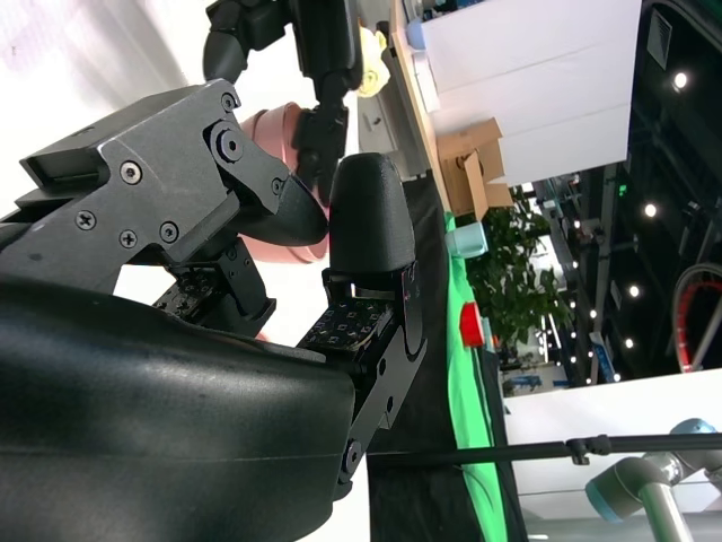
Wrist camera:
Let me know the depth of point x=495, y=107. Roughly 223.4 centimetres.
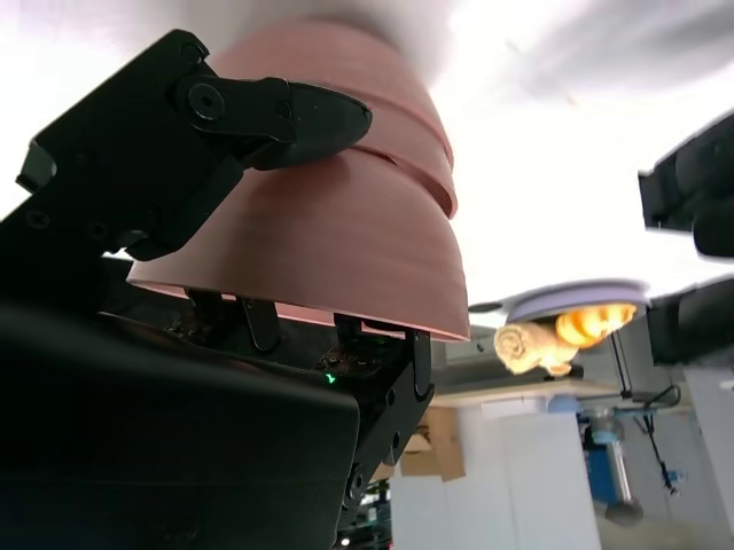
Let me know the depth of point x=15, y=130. Roughly 25.0 centimetres.
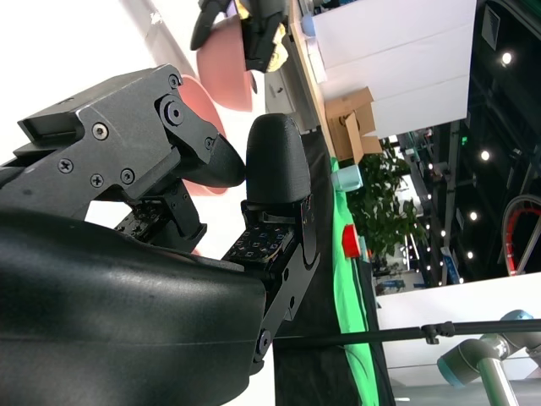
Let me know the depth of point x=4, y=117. Roughly 19.7 centimetres.
